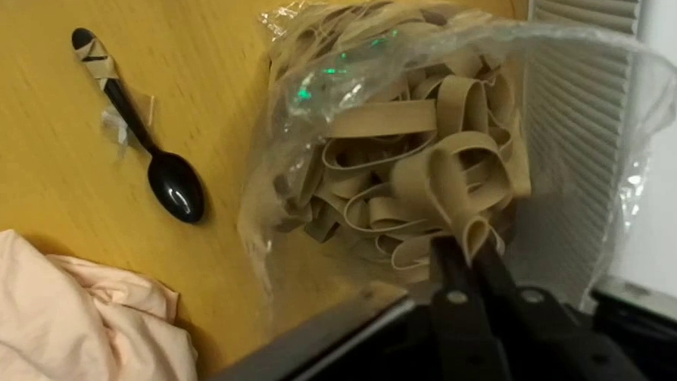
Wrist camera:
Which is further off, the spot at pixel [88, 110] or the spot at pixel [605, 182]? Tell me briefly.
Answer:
I'd go with the spot at pixel [88, 110].
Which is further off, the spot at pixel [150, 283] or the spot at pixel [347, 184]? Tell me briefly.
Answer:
I'd go with the spot at pixel [150, 283].
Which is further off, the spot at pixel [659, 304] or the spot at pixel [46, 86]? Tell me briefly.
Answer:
I'd go with the spot at pixel [46, 86].
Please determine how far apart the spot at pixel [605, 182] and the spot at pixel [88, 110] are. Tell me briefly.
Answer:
358 millimeters
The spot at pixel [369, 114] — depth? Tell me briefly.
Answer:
Approximately 234 millimeters.
